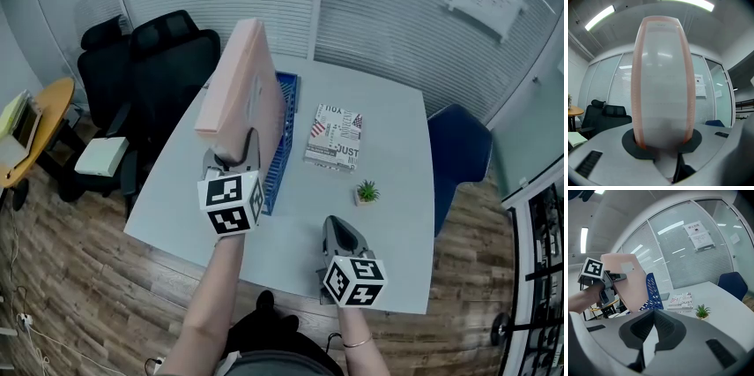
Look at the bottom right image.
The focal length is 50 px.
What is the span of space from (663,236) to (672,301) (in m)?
1.059

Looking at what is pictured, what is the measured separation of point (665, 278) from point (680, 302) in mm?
622

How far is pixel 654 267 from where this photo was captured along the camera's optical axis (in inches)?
39.97

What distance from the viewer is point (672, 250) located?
2.727ft

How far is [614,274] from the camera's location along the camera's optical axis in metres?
0.164

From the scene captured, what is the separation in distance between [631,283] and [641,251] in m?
1.090

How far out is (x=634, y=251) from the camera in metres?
1.130

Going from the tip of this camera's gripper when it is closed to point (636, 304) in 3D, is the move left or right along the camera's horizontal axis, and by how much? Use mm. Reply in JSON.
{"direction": "left", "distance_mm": 94}

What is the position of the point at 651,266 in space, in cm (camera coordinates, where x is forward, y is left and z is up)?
(103.4, 17.6, 31.7)

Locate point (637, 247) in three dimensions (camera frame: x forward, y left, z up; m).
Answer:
(1.073, 0.514, 0.824)

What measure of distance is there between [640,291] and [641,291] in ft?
0.033

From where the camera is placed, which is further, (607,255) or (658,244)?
(658,244)

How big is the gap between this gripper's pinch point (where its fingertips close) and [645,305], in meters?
0.214

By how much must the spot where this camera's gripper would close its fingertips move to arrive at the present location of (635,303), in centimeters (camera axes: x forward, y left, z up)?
(13.3, 9.9, -4.7)

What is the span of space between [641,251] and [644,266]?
0.357 m

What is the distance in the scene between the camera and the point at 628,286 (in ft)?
0.764

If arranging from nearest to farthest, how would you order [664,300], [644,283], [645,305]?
[645,305] < [644,283] < [664,300]

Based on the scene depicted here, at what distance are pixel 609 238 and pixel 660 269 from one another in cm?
292.1

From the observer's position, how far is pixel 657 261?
0.965 meters

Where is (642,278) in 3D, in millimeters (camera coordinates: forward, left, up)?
(333, 115, 29)

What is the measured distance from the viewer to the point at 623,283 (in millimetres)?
213

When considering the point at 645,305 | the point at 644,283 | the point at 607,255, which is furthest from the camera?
the point at 644,283

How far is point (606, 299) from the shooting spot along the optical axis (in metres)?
0.123

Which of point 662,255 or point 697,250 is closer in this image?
point 697,250

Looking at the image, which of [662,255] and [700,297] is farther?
[662,255]

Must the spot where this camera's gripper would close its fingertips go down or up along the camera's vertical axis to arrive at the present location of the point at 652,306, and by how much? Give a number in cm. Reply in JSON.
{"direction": "down", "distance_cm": 9.2}

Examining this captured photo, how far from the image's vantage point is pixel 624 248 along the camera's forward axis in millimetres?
1258
